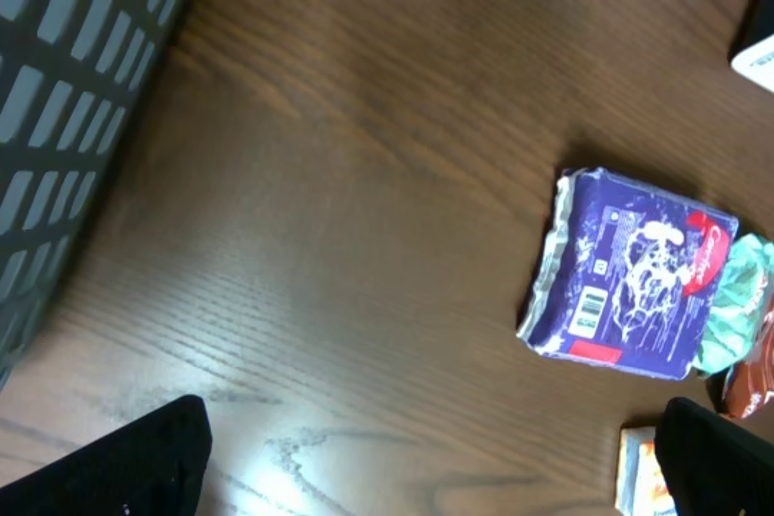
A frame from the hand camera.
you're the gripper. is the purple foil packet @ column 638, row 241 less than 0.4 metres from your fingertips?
Yes

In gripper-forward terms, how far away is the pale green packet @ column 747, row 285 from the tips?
23.5 centimetres

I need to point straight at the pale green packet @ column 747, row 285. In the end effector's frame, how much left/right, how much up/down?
Right: 24.0 centimetres, down: 10.0 centimetres

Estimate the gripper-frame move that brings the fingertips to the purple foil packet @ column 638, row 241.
Right: 13.5 centimetres, down: 5.0 centimetres, forward: 20.5 centimetres

